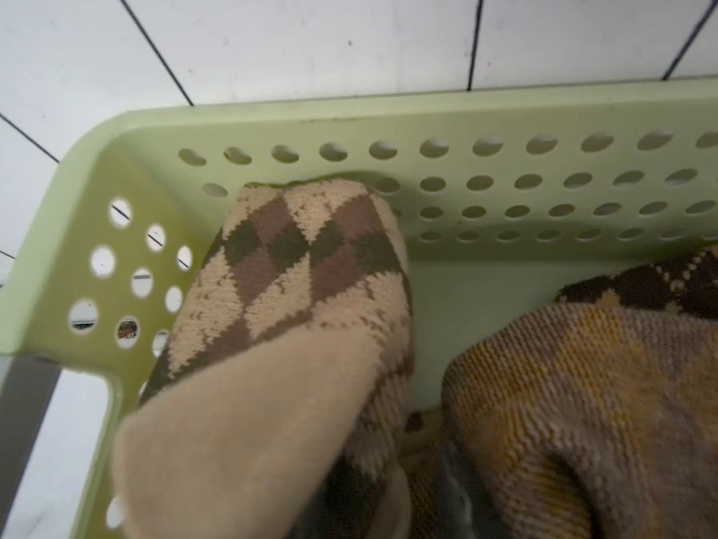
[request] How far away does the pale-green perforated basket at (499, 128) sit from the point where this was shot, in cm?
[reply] 10.2 centimeters from the camera.
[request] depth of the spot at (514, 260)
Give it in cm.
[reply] I'd say 15.9 centimeters.
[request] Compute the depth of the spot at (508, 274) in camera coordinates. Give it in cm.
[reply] The spot at (508, 274) sits about 15.9 centimeters away.
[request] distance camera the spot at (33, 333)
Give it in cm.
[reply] 9.9 centimeters or so.
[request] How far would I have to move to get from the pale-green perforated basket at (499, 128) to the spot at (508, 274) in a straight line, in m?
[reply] Estimated: 0.073 meters.
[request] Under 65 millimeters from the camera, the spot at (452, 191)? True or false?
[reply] false
